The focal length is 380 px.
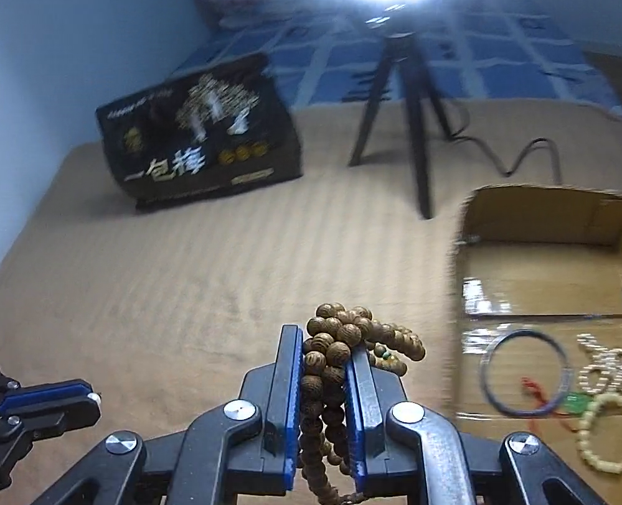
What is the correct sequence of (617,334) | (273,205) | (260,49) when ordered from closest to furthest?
(617,334) < (273,205) < (260,49)

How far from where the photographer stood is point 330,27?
2.767ft

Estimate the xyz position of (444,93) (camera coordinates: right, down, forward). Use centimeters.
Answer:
(20.8, -24.6, 53.5)

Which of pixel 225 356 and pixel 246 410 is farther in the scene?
pixel 225 356

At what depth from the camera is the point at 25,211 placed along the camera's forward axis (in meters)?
0.57

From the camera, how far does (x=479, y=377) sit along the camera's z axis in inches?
9.99

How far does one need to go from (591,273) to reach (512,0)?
3.264 ft

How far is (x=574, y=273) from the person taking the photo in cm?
27.8

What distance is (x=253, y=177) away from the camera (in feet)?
1.46

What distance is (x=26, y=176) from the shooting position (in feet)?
1.86

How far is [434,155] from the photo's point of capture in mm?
431

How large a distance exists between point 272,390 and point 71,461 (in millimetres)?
338

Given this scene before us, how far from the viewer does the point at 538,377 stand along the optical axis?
23.8 cm

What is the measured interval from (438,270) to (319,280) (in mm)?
109

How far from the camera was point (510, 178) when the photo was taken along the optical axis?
379 millimetres

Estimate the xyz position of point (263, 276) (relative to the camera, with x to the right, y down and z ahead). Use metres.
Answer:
(-0.046, 0.023, 0.370)

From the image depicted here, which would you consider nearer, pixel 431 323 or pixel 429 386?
pixel 429 386

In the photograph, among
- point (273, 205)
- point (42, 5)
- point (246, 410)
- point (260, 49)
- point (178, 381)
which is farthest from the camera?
point (260, 49)

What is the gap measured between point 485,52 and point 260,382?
74.9 centimetres

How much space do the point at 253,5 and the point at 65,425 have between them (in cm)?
114.3

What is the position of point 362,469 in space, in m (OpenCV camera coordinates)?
(0.010, 0.042, 0.066)

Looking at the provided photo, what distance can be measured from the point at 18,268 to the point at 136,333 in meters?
0.32
